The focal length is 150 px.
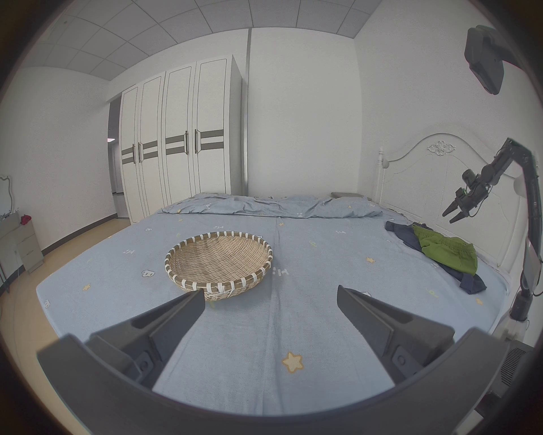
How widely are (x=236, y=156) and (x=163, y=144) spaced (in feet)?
2.752

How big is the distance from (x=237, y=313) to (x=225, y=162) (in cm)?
134.7

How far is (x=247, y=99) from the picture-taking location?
5.015 feet

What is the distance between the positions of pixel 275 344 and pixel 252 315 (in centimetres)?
8.1

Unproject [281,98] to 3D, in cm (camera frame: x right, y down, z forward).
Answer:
(13.0, -152.5, 155.1)

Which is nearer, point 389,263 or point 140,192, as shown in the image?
point 389,263

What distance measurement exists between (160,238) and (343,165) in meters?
2.087

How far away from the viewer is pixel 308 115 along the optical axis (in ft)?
5.307

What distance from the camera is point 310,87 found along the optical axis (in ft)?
4.856

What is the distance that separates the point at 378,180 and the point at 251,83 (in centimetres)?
193.3

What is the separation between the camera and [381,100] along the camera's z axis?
3.498 ft

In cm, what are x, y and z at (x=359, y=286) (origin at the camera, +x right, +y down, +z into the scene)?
(24.0, 18.7, 34.2)

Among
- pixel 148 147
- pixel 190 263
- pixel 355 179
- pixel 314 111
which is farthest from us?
pixel 355 179

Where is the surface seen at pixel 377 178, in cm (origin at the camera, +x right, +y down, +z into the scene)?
(113.8, -41.9, 134.1)

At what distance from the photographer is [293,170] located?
184.7 cm

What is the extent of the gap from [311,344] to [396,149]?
159.5 centimetres

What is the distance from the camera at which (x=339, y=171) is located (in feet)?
5.993

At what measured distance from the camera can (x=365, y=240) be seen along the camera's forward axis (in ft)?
1.972

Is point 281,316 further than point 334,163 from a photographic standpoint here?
No

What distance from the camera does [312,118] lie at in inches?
64.06

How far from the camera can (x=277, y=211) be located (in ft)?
3.010

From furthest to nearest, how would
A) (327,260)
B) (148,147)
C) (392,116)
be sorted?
(148,147) > (392,116) > (327,260)

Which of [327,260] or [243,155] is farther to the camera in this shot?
[243,155]
